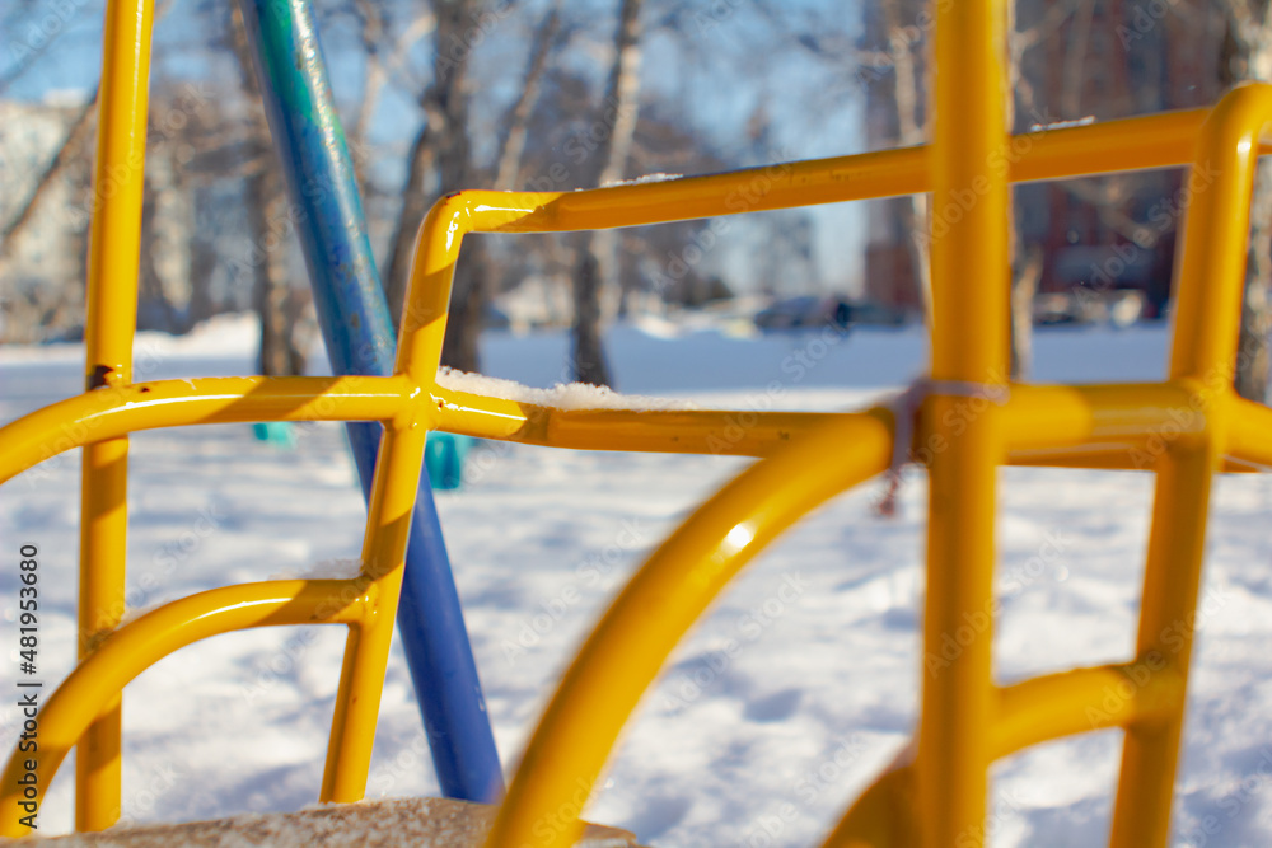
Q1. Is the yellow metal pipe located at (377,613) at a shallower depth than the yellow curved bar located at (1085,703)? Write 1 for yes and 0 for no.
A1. 0

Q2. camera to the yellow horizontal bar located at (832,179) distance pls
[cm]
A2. 68.7 cm

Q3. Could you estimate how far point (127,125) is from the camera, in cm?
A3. 76.6 cm

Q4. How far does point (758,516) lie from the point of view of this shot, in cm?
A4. 47.7 cm

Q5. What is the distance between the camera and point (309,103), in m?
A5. 0.885 m

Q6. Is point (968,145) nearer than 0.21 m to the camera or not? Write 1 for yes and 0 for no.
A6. 0

